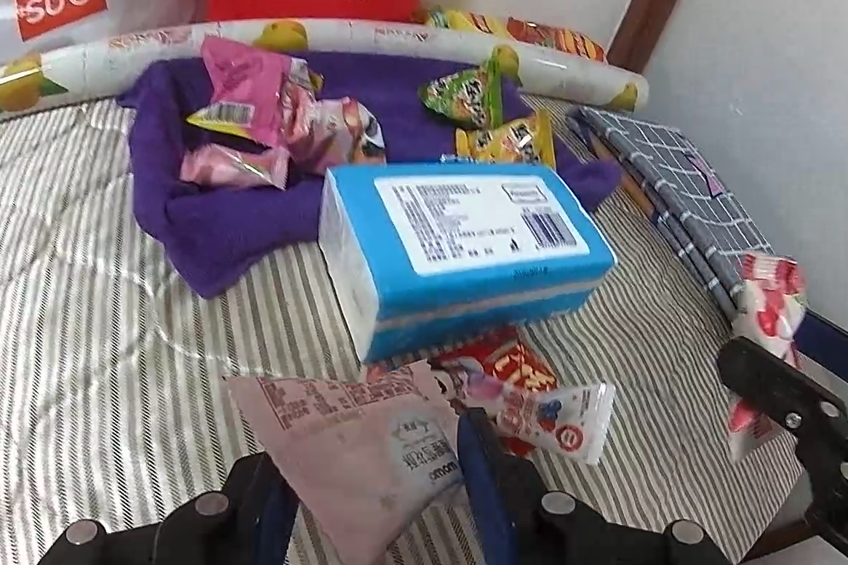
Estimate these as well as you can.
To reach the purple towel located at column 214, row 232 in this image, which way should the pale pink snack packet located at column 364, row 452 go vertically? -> up
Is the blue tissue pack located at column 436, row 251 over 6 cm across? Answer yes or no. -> Yes
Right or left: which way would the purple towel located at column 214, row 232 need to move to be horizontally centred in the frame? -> right
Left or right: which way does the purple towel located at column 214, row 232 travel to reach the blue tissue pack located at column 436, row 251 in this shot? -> right
